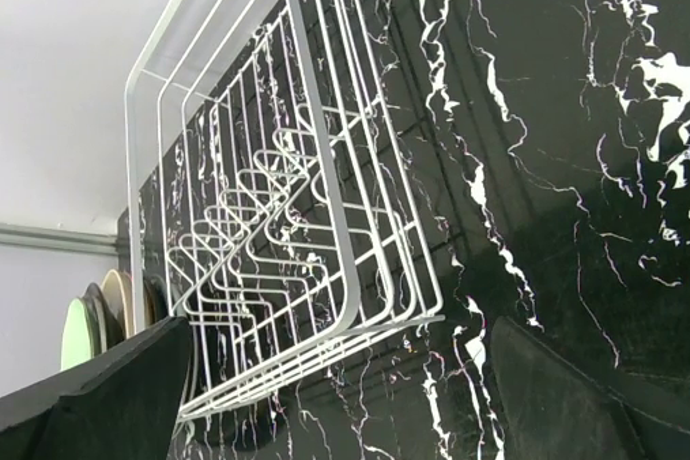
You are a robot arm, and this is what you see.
1. Robot, how far forward along the approach axis is the rack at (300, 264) from your fingertips? Use cm.
23.9 centimetres
2. Can you confirm the rack lies to the right of the end effector? (Y/N)
N
